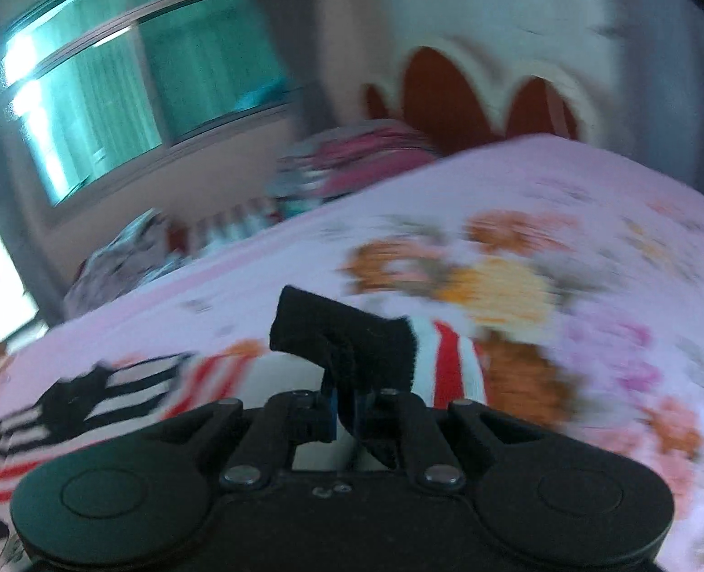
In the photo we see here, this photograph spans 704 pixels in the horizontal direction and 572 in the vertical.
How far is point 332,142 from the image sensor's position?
1.053 meters

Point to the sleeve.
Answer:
(447,366)

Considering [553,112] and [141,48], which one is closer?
[553,112]

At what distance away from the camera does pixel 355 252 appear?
0.436 metres

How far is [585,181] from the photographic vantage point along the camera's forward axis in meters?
0.445

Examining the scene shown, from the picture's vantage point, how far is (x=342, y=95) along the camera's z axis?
1719mm

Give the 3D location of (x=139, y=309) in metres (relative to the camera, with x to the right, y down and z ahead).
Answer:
(-0.333, 0.034, 0.454)

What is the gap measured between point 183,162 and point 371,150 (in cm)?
113.6

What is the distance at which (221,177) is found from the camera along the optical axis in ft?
5.504

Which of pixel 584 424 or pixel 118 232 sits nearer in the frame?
pixel 584 424

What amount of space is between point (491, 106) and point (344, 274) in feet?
3.098

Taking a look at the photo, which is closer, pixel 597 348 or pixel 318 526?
pixel 318 526

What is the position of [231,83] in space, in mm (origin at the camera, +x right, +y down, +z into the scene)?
(-790, -1347, 1841)

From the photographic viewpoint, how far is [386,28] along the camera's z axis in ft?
4.341

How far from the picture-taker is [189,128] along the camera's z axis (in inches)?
67.15

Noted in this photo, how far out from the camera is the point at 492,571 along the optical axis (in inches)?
1.23

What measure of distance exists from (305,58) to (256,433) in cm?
194.2

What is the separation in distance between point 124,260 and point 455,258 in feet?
4.418
